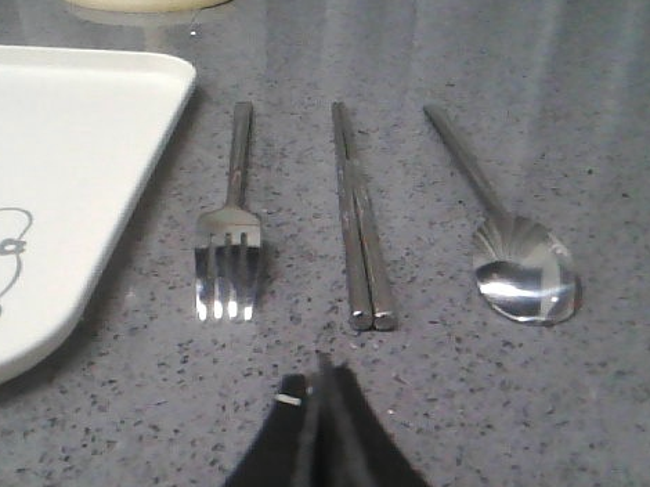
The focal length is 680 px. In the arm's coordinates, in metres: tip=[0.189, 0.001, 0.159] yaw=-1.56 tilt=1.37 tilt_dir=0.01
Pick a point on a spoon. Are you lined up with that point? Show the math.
Spoon: at (509, 248)
Where the gripper would land, going straight down: below the picture
Gap right in the picture ≈ 0.072 m
Gap up in the picture ≈ 0.136 m
Picture right, in the arm's axes = (cos(yaw), sin(yaw)) = (cos(-1.56), sin(-1.56)) = (0.011, -1.000)
Picture up, in the arm's axes = (-sin(yaw), cos(yaw)) = (1.000, 0.011)
Move = gap right × picture right + gap up × picture up = 0.072 × (0.011, -1.000) + 0.136 × (1.000, 0.011) = (0.137, -0.071) m
New position = tip + move = (0.189, 0.001) + (0.137, -0.071) = (0.326, -0.070) m
Distance to move = √(0.137² + (-0.071)²) = 0.154 m
Lined up (within 0.02 m)? 0.154 ≥ 0.02, so no
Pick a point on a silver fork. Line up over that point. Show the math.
Silver fork: at (231, 219)
Where the gripper would land, going straight down: below the picture
Gap right in the picture ≈ -0.032 m
Gap up in the picture ≈ 0.130 m
Picture right, in the arm's axes = (cos(yaw), sin(yaw)) = (cos(-1.56), sin(-1.56)) = (0.011, -1.000)
Picture up, in the arm's axes = (-sin(yaw), cos(yaw)) = (1.000, 0.011)
Move = gap right × picture right + gap up × picture up = -0.032 × (0.011, -1.000) + 0.130 × (1.000, 0.011) = (0.130, 0.033) m
New position = tip + move = (0.189, 0.001) + (0.130, 0.033) = (0.319, 0.034) m
Distance to move = √(0.130² + 0.033²) = 0.134 m
Lined up to begin with (within 0.02 m)? 0.134 ≥ 0.02, so no
